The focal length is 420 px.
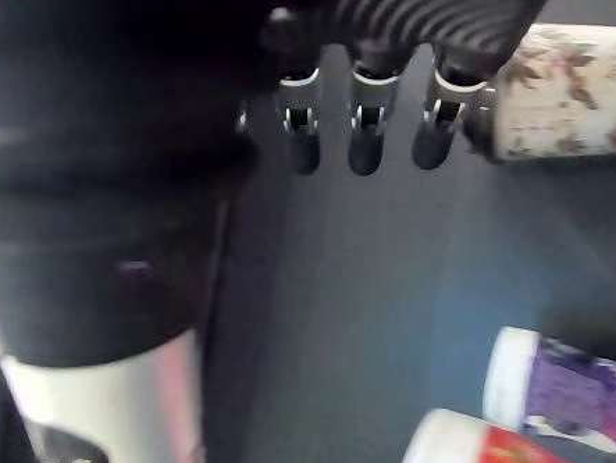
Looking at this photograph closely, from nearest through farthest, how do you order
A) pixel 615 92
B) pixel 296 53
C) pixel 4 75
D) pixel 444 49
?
pixel 4 75 < pixel 296 53 < pixel 444 49 < pixel 615 92

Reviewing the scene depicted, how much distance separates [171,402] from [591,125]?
0.225 metres

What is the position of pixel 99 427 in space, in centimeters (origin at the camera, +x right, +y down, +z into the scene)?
(-3.6, 3.4, 7.2)

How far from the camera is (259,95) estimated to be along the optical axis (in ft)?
0.193

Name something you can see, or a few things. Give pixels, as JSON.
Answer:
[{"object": "purple can", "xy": [586, 401]}]

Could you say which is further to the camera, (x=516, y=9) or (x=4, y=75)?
(x=516, y=9)

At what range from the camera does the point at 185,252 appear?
0.062 metres

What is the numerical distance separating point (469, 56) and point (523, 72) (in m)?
0.139

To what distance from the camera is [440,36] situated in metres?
0.068

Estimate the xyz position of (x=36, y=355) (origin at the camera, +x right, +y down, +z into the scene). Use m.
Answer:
(-0.041, 0.019, 0.063)

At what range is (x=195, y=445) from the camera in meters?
0.085

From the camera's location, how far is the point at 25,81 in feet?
0.142

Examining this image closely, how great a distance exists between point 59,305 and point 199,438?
44mm

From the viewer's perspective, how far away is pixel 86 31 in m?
0.043

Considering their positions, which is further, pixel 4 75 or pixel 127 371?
pixel 127 371

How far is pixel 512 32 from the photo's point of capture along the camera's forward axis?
7.1cm

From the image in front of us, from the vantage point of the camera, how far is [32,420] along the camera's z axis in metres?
0.071
